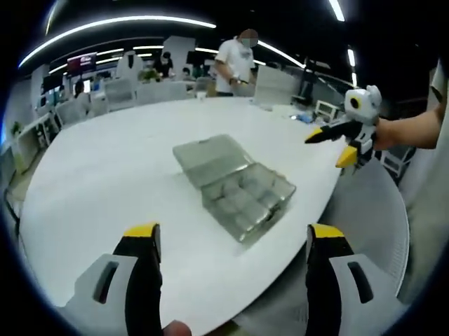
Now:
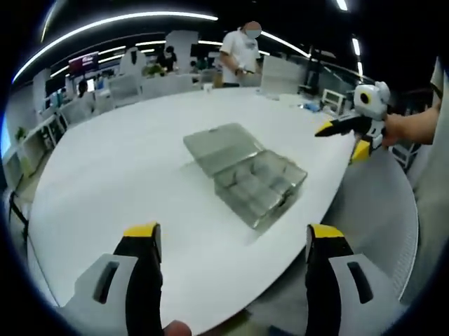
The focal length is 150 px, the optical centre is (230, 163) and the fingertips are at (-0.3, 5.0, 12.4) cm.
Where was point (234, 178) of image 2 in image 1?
[222, 191]
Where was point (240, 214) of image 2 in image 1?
[227, 228]
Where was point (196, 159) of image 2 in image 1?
[185, 170]
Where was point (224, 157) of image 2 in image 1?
[212, 169]
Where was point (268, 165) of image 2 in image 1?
[257, 178]
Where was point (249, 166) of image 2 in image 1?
[237, 180]
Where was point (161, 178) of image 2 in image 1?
[150, 187]
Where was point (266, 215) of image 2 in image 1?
[254, 228]
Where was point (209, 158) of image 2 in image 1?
[198, 170]
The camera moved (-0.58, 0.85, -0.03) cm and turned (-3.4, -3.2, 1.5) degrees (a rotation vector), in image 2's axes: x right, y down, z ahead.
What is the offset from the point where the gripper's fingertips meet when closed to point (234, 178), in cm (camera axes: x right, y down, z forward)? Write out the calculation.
Same point in image 1: (222, 191)
Lens distortion: small
Without the rotation = (222, 191) rotated by (3.4, 3.2, -1.5) degrees = (231, 182)
Disparity in y = 182 - 178 = 4 px, too small to triangulate
Depth ~ 31.1 cm
Right of the camera = (x - centre x) * depth / focal length = (234 - 230) * 31.1 / 150 = 0.8 cm
Down from the camera = (y - centre y) * depth / focal length = (178 - 163) * 31.1 / 150 = 3.1 cm
From the fingertips = (right, down, depth) - fingertips = (0.8, 3.1, 31.1) - (-0.3, 5.0, 12.4) = (1.1, -1.9, 18.7) cm
Between the fingers? no
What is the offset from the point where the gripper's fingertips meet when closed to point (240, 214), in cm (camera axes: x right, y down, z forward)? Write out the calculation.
Same point in image 1: (227, 228)
Lens distortion: small
Without the rotation = (227, 228) rotated by (3.4, 3.2, -1.5) degrees = (237, 218)
Disparity in y = 218 - 214 = 4 px, too small to triangulate
Depth ~ 24.1 cm
Right of the camera ~ 1.6 cm
Down from the camera ~ 8.7 cm
From the fingertips = (right, down, depth) - fingertips = (1.6, 8.7, 24.1) - (-0.3, 5.0, 12.4) = (1.9, 3.7, 11.7) cm
Between the fingers? no
